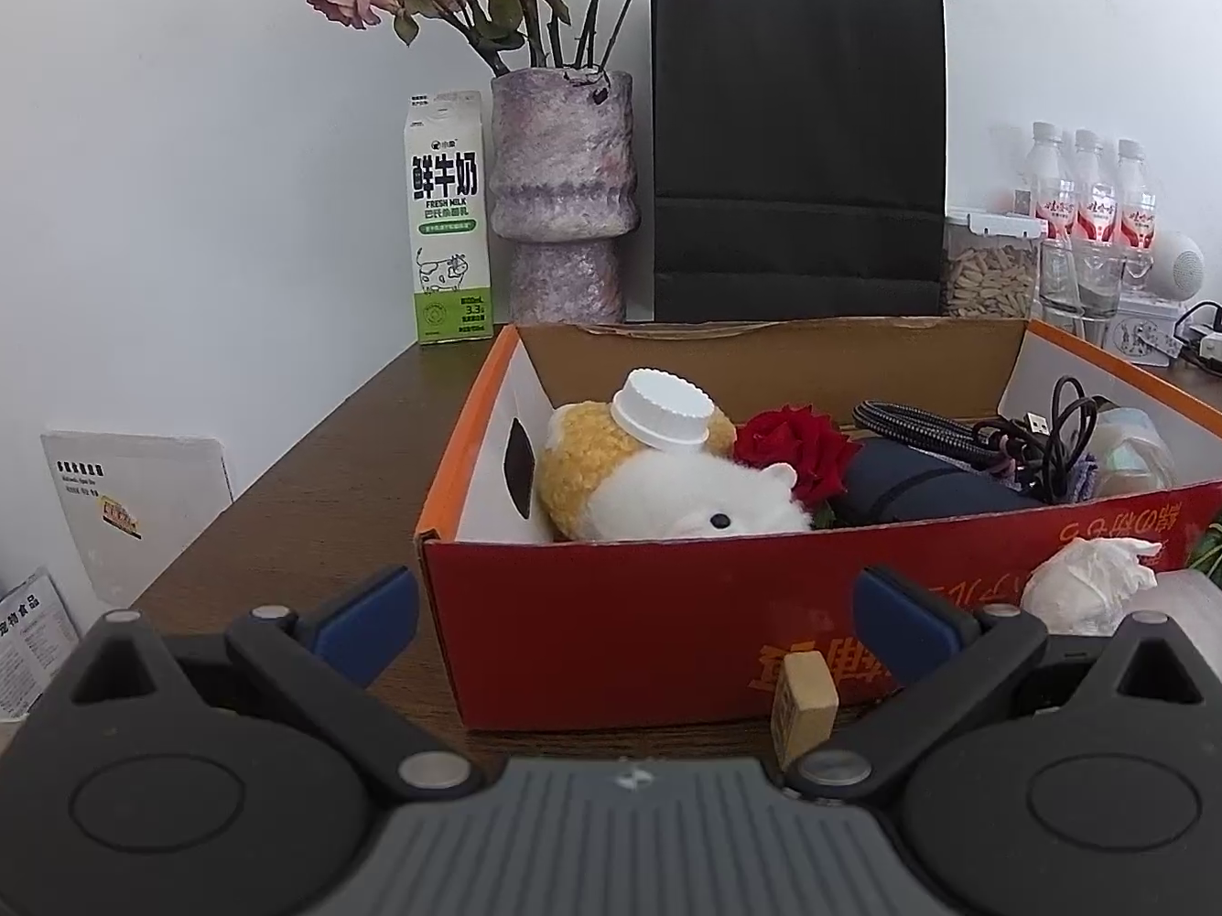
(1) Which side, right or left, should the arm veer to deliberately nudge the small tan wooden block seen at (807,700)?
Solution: right
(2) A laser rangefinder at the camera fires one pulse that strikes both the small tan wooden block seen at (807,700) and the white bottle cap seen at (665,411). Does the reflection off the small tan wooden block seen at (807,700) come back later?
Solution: no
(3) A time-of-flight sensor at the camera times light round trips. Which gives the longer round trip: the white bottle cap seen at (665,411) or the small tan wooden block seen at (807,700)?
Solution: the white bottle cap
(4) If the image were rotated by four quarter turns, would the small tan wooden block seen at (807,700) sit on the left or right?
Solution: right
